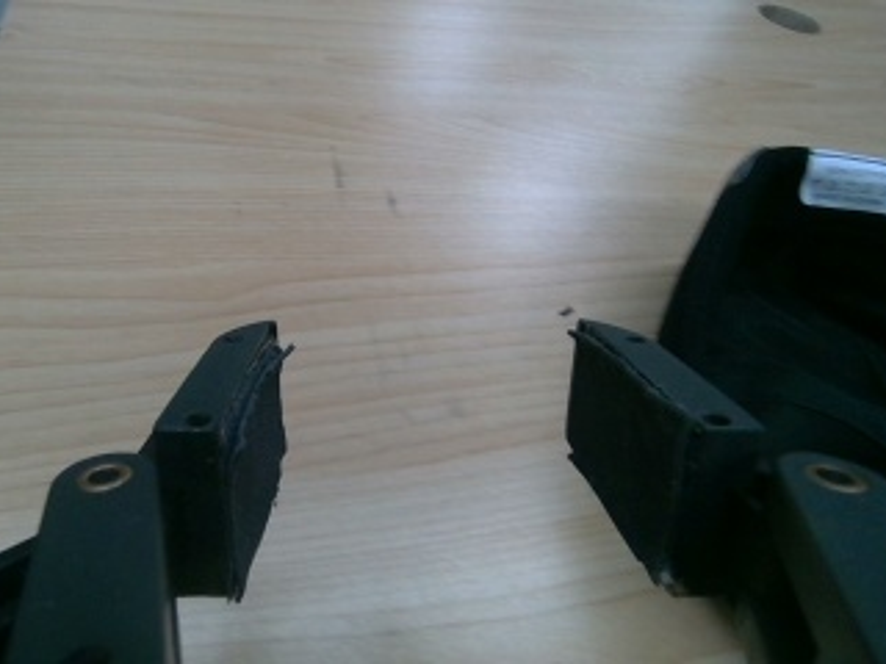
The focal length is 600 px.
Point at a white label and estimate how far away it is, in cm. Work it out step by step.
Position in the image: (854, 178)
Edges: (849, 209), (857, 156)
Span in the image = √((857 - 849)² + (209 - 156)²) = 54 px
Physical span ≈ 1.8 cm
Distance = focal length × physical span / span in the image = 600 × 1.8 / 54 = 20.0 cm
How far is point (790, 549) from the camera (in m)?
0.059
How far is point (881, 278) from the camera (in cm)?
22.6
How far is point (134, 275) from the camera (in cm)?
20.7
